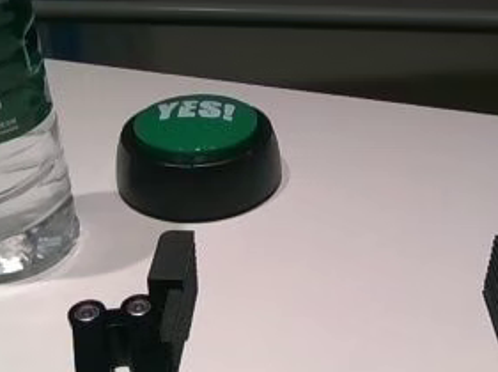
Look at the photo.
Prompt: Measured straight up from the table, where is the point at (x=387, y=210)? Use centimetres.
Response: 0.0

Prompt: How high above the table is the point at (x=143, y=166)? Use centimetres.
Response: 2.4

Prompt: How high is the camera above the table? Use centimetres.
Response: 19.7

